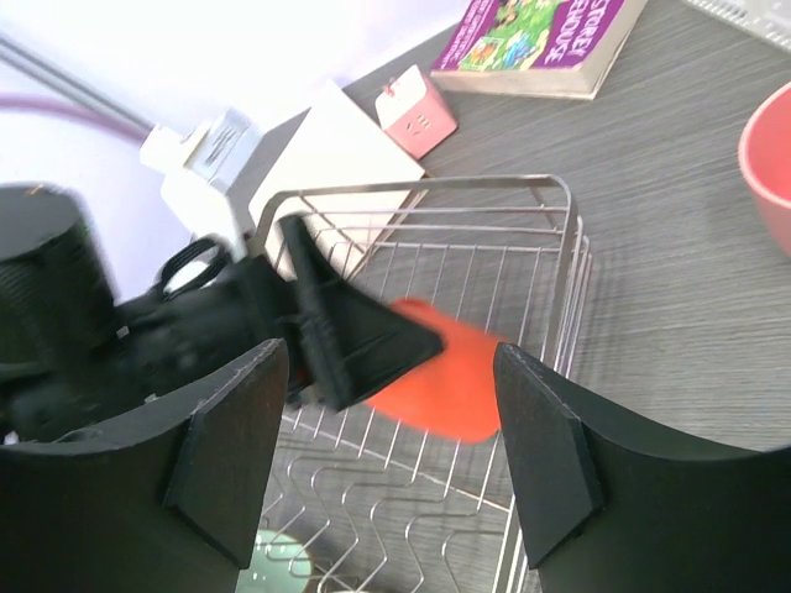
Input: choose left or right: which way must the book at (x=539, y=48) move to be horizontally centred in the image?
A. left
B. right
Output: A
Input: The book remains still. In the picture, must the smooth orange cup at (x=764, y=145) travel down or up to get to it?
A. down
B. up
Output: B
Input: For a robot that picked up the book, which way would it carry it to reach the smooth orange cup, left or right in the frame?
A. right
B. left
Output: A
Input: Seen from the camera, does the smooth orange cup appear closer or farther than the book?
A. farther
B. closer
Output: B
